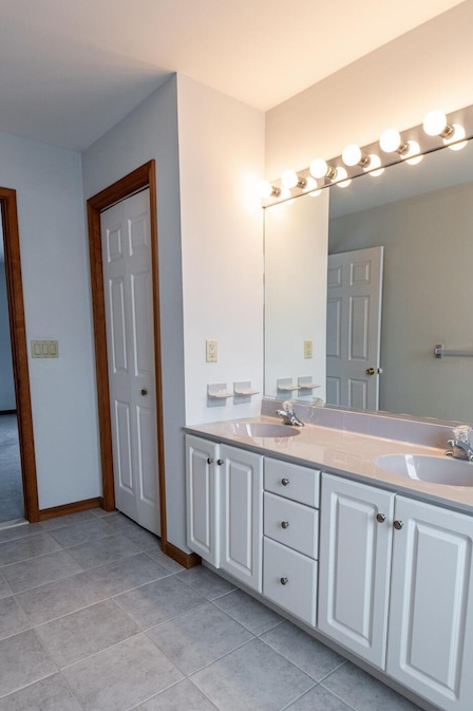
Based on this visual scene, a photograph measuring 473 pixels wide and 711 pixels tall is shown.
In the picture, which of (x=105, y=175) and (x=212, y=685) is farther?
(x=105, y=175)

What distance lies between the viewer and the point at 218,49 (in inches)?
81.1

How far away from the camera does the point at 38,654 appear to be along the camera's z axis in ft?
5.65

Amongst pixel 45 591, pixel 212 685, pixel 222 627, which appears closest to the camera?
pixel 212 685

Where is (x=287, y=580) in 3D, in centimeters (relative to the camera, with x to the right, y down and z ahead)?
(20, 88, 171)

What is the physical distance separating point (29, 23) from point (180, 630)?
240cm

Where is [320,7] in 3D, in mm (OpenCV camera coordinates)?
(307, -1214, 1788)

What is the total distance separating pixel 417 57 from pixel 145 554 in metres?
2.61

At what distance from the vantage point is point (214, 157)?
7.77 feet

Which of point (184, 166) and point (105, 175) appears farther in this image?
point (105, 175)

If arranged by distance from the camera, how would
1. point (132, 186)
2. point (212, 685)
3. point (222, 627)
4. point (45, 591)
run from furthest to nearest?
point (132, 186)
point (45, 591)
point (222, 627)
point (212, 685)

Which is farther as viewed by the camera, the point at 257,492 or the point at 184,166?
the point at 184,166

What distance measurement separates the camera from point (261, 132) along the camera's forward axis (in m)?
2.56

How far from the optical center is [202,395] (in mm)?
2341

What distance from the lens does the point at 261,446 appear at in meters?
1.84

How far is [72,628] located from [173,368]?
122 centimetres

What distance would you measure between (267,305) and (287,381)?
1.39ft

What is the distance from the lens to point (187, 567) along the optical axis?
92.1 inches

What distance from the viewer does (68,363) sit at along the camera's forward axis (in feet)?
10.4

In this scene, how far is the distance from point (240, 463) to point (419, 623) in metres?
0.93

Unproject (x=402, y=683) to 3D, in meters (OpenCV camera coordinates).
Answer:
(0.51, 1.01, 1.29)

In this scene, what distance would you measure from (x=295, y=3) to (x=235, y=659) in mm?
2365

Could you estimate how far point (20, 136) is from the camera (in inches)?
118
